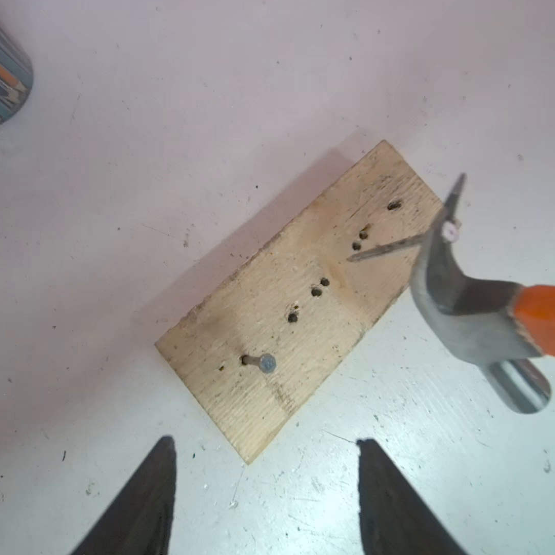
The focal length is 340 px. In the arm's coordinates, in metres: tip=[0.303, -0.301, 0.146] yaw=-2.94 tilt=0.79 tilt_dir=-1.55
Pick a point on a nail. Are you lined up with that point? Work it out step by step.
Nail: at (386, 245)
Where the gripper would land if lowered straight down: (231, 419)
Error right in the image ~ 0.097 m
Error up in the image ~ 0.097 m
Image right, in the arm's axes = (cos(yaw), sin(yaw)) = (cos(-2.94), sin(-2.94)) = (-0.980, -0.200)
Image up, in the arm's axes = (-sin(yaw), cos(yaw)) = (0.200, -0.980)
Move = error right * image right + error up * image up = 0.097 * (-0.980, -0.200) + 0.097 * (0.200, -0.980) = (-0.076, -0.114) m
Goal = tip + move = (0.303, -0.301) + (-0.076, -0.114) = (0.227, -0.415) m
Distance to move = sqrt((-0.076)**2 + (-0.114)**2) = 0.137 m
Lined up (within 0.02 m)? 0.137 >= 0.02, so no
